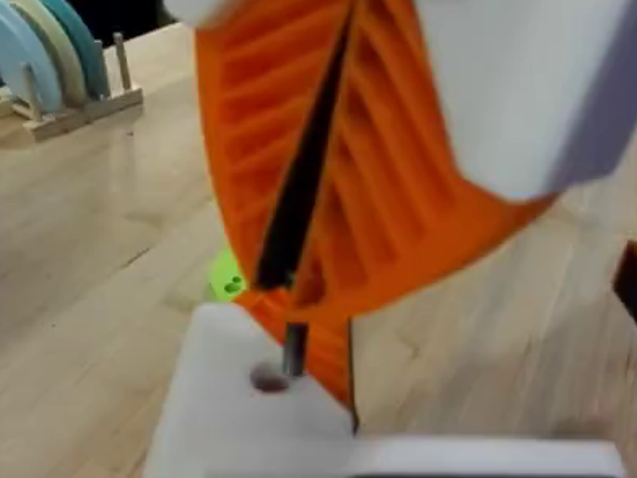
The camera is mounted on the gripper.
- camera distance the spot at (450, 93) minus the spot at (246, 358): -0.027 m
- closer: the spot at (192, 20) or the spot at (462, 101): the spot at (462, 101)
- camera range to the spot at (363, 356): 0.373 m
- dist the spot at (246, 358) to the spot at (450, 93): 0.066 m
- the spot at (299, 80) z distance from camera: 0.125 m
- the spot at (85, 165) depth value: 0.539 m
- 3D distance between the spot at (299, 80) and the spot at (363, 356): 0.272 m
